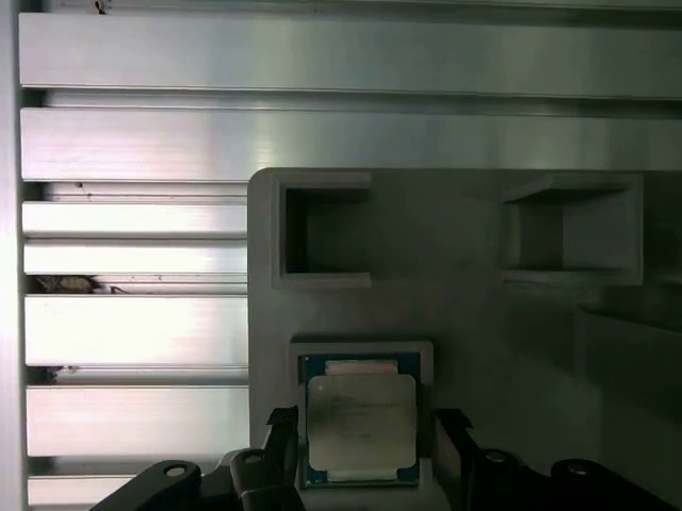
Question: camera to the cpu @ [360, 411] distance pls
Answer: approx. 0.164 meters

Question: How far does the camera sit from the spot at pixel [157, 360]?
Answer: approx. 0.182 meters

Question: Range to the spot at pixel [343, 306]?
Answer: approx. 0.177 meters

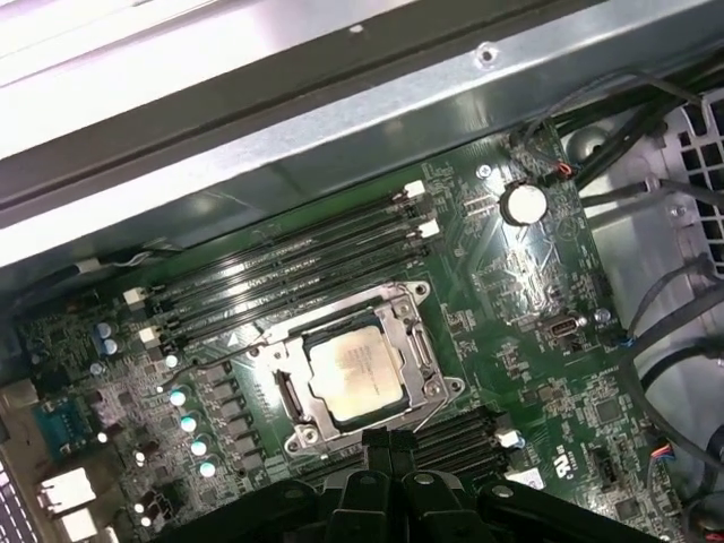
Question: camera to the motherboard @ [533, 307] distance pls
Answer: approx. 0.245 meters

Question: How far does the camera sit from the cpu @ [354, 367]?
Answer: approx. 0.237 meters

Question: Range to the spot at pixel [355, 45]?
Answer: approx. 0.086 meters

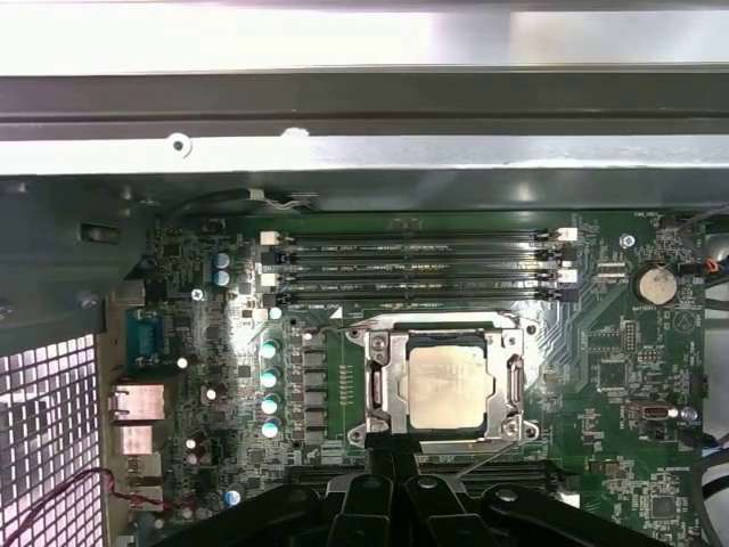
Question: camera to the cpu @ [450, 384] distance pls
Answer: approx. 0.238 meters

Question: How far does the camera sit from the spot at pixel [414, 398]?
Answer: approx. 0.239 meters

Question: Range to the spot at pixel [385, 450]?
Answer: approx. 0.143 meters

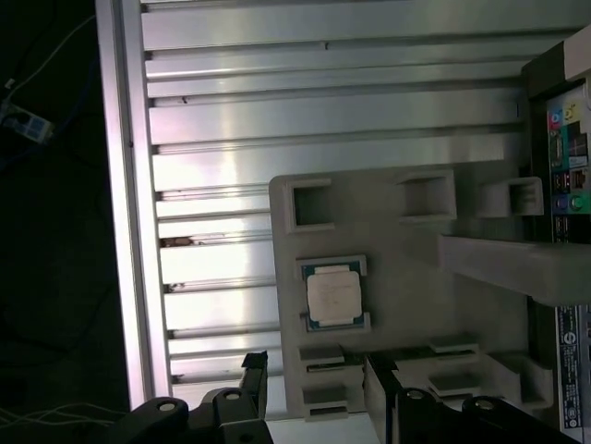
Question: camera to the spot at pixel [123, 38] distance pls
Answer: approx. 0.303 meters

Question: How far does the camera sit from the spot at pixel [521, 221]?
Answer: approx. 0.316 meters

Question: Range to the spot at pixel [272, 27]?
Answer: approx. 0.306 meters

